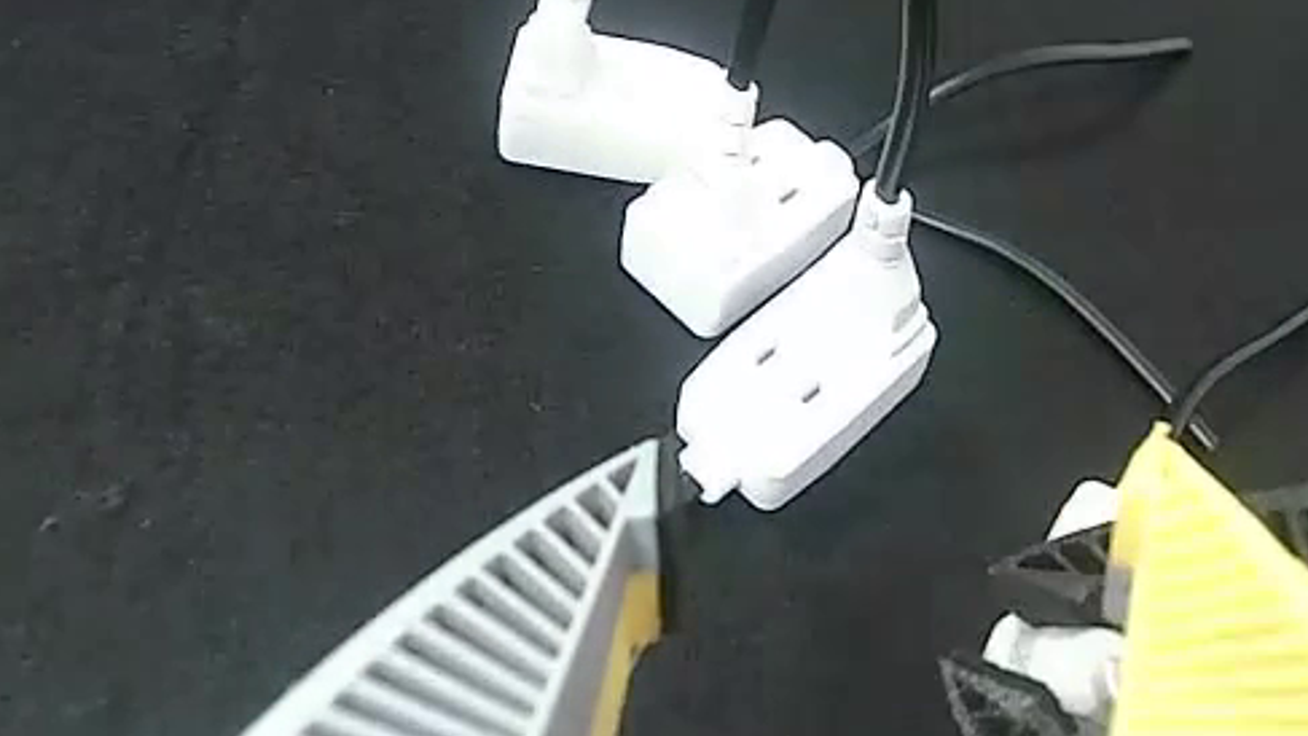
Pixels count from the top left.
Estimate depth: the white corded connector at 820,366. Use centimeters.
Around 23 cm.

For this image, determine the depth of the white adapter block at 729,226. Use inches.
It's about 10 in away.

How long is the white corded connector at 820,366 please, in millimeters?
That's around 58 mm.

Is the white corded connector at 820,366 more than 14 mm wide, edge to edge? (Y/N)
Y

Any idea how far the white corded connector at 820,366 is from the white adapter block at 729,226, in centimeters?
Around 4 cm, point to point.

